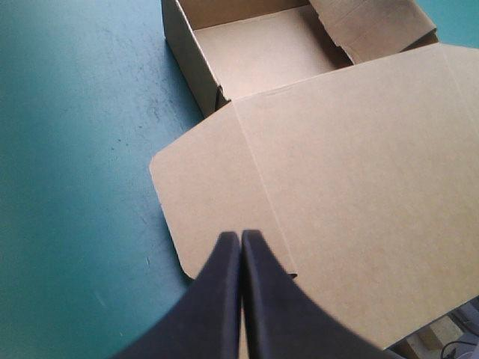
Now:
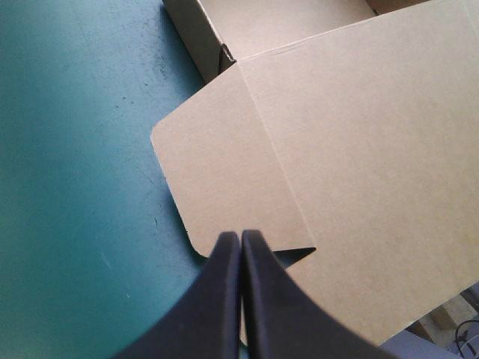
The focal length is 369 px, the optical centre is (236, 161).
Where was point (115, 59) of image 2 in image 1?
[111, 103]
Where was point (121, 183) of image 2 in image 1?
[115, 224]
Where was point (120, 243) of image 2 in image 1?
[114, 283]
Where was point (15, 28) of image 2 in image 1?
[16, 75]
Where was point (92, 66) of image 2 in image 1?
[89, 110]
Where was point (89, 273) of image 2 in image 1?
[84, 313]
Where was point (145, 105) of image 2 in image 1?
[139, 147]
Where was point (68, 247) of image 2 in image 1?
[64, 288]
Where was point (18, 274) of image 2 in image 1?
[16, 316]
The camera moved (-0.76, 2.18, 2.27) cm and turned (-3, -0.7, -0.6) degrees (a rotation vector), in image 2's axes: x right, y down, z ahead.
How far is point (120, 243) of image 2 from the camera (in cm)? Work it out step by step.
In image 1: (114, 283)
Lens distortion: small
Without the rotation = (114, 283) rotated by (3, 0.7, 0.6) degrees = (120, 260)
Parallax in y = 260 − 243 = 17 px
Pixels from centre = 260 − 161 = 99 px
Depth = (focal length × move down − pixels from centre × move ahead) ÷ parallax = (369 × 2.18 − 99 × 2.27) ÷ 17 = (804.42 − 224.73) ÷ 17 = 579.69 ÷ 17 = 34.1 cm
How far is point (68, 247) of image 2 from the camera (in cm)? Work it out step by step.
In image 1: (64, 288)
Lens distortion: small
Without the rotation = (64, 288) rotated by (3, 0.7, 0.6) degrees = (71, 264)
Parallax in y = 264 − 247 = 17 px
Pixels from centre = 264 − 161 = 103 px
Depth = (focal length × move down − pixels from centre × move ahead) ÷ parallax = (369 × 2.18 − 103 × 2.27) ÷ 17 = (804.42 − 233.81) ÷ 17 = 570.61 ÷ 17 = 33.6 cm
